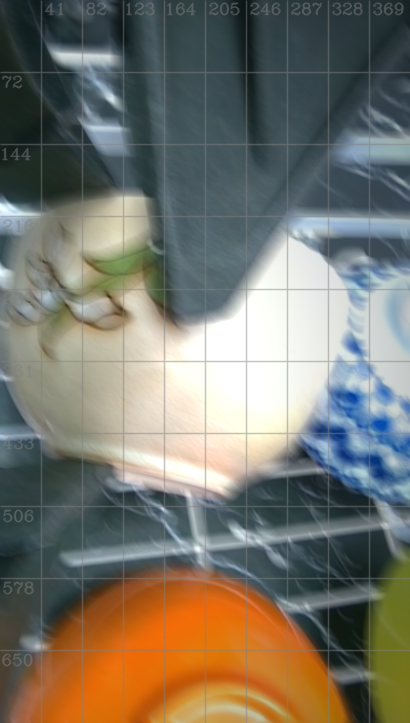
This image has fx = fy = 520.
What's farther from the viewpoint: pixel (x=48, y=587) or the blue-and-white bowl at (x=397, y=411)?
The blue-and-white bowl at (x=397, y=411)
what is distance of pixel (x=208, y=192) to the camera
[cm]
11.0 centimeters
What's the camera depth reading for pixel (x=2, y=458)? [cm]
24.5 centimeters
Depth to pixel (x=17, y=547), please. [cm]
7.8 centimeters
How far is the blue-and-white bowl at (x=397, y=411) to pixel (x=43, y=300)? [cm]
14.3 centimeters
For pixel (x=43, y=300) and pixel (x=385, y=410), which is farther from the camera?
Pixel (x=385, y=410)
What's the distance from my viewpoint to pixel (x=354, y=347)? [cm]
21.2 centimeters
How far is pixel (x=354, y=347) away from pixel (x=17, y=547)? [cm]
16.4 centimeters
